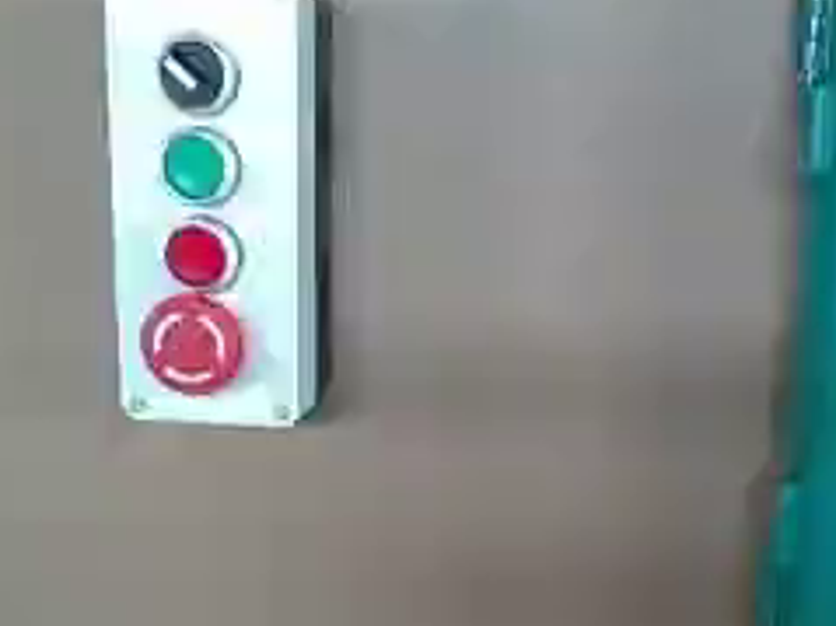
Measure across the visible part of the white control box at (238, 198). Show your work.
Physical size ≈ 7.6 cm
Opposite edges: (112, 200), (314, 197)
Size in pixels = √((314 − 112)² + (200 − 197)²) = 202 px
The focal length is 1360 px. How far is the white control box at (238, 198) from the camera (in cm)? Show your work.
Distance = focal length × physical size / size in pixels = 1360 × 7.6 / 202 = 51.2 cm
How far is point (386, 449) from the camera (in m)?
0.610
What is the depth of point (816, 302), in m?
0.533
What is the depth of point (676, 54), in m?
0.563
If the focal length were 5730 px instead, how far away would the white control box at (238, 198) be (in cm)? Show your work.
Distance = focal length × physical size / size in pixels = 5730 × 7.6 / 202 = 215.6 cm
